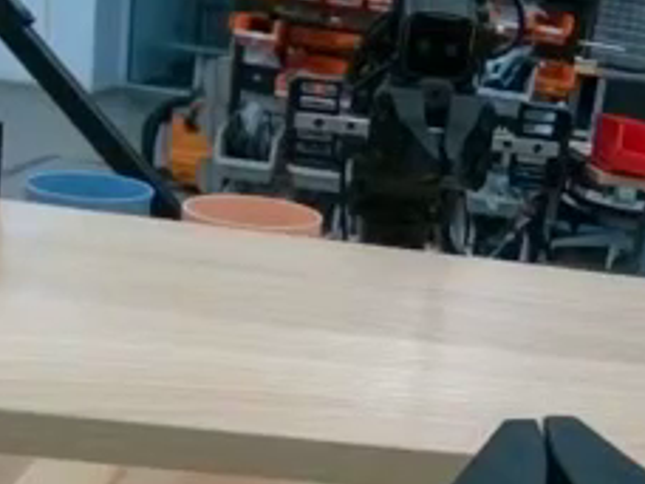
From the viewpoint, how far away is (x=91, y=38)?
5.014 meters

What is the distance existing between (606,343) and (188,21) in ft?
16.137

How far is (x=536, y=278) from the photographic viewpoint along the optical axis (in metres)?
0.389

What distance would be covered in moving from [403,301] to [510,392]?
84mm

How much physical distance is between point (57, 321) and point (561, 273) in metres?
0.221

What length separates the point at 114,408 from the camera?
0.728 feet

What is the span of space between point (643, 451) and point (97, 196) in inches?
19.30

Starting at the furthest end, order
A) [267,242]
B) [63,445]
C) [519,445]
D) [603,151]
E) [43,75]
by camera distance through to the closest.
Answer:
[603,151] → [43,75] → [267,242] → [63,445] → [519,445]

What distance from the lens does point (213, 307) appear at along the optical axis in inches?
11.95

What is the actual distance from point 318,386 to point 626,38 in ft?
13.982

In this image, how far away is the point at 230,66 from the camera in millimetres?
2478

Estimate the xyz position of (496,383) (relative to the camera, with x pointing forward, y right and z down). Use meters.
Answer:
(0.260, 0.051, 0.041)

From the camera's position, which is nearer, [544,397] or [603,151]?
[544,397]

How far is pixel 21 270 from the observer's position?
318 mm

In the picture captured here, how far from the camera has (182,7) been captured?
16.399 feet

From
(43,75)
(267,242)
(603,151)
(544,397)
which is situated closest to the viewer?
(544,397)

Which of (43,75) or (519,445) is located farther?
(43,75)

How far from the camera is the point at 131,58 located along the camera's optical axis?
506.2 cm

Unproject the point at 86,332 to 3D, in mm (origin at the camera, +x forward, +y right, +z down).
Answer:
(269, -66, 26)

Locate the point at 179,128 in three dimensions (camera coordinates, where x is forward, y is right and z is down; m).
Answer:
(4.635, -0.675, -0.544)

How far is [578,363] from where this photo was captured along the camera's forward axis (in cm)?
28.4

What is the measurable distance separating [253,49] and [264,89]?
10.4 centimetres

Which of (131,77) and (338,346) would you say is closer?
(338,346)
